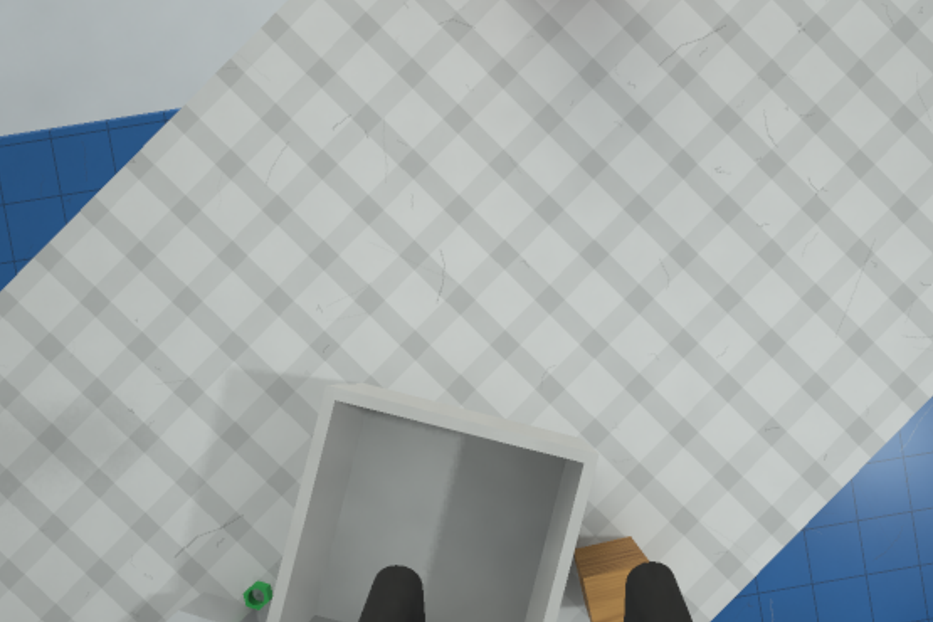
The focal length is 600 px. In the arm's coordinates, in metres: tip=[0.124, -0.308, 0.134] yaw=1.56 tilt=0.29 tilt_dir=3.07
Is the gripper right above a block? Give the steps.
Block: at (607, 584)
Where the gripper would land: (515, 464)
Error right in the picture ≈ 0.032 m
Error up in the picture ≈ -0.040 m
Picture right, in the arm's axes = (cos(yaw), sin(yaw)) = (cos(1.56), sin(1.56)) = (0.011, 1.000)
Picture up, in the arm's axes = (-sin(yaw), cos(yaw)) = (-1.000, 0.011)
Move = error right * picture right + error up * picture up = 0.032 * (0.011, 1.000) + (-0.040) * (-1.000, 0.011) = (0.040, 0.032) m
Target = tip + move = (0.124, -0.308) + (0.040, 0.032) = (0.164, -0.276) m
Length of the move = sqrt(0.040^2 + 0.032^2) = 0.051 m
Lined up (within 0.02 m)? 0.051 >= 0.02, so no
